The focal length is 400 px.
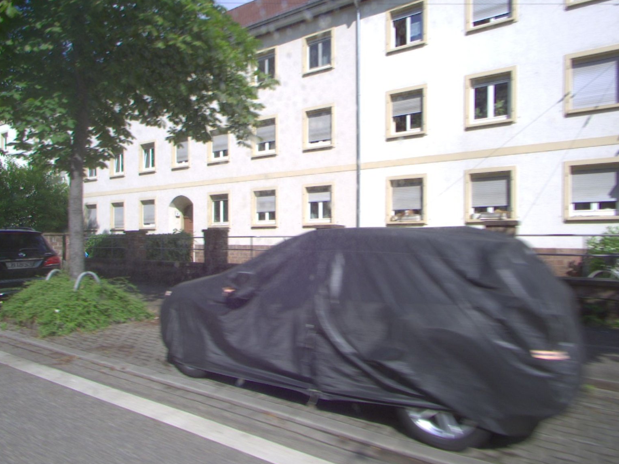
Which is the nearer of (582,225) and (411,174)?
(582,225)

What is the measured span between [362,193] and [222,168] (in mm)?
7339

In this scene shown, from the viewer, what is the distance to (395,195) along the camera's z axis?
14652 millimetres

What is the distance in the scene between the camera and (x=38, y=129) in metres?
6.81

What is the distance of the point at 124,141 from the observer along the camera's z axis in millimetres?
10268

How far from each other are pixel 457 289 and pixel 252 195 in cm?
1546

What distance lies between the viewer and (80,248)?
7554 mm

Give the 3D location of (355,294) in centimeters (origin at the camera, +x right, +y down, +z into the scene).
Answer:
(40, 52, 345)

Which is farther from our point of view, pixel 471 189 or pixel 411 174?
pixel 411 174

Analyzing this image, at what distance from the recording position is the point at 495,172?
1297 cm

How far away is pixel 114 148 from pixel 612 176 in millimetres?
13074

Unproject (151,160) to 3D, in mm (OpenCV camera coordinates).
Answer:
(-8760, -3797, 21787)

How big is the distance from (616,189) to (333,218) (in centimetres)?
885

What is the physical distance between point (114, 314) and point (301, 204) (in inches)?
406

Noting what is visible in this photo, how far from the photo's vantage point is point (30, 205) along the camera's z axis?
2227 centimetres

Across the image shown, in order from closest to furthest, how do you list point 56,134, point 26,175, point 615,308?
1. point 615,308
2. point 56,134
3. point 26,175

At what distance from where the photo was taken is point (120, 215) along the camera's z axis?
23.2 meters

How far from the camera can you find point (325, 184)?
52.5ft

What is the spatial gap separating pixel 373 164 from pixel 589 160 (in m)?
6.57

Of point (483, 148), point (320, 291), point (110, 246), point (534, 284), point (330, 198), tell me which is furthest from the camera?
point (330, 198)

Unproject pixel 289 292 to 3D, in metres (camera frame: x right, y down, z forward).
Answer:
(-0.20, 0.56, 3.75)

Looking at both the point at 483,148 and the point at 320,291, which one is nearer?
the point at 320,291

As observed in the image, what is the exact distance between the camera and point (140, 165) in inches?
865
